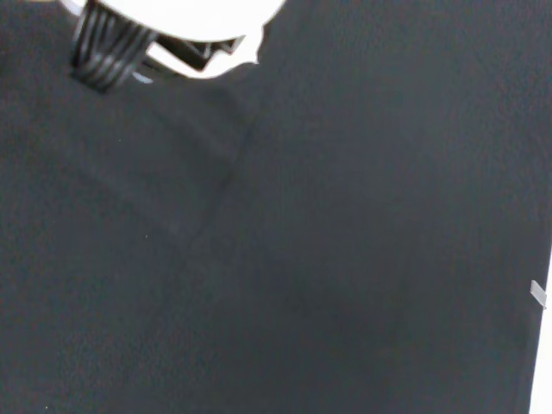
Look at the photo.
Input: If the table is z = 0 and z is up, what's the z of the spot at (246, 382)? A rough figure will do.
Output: 0 centimetres
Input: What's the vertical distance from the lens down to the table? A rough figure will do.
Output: 29 centimetres
